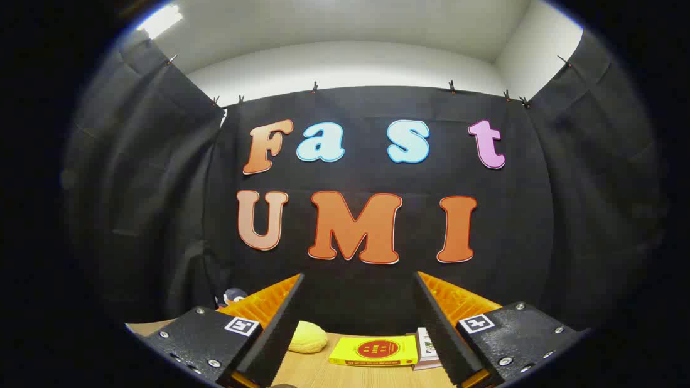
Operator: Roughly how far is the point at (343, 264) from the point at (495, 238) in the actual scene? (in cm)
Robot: 68.6
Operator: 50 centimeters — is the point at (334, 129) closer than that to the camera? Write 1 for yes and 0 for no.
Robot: 0
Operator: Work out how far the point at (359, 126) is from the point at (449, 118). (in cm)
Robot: 49.2
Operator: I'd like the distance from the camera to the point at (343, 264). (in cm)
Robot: 82.7
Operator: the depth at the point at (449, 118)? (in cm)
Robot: 93.4
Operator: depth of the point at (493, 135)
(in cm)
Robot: 85.3
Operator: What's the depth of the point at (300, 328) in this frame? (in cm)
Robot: 56.3
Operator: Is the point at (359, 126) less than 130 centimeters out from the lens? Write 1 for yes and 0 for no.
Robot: 1
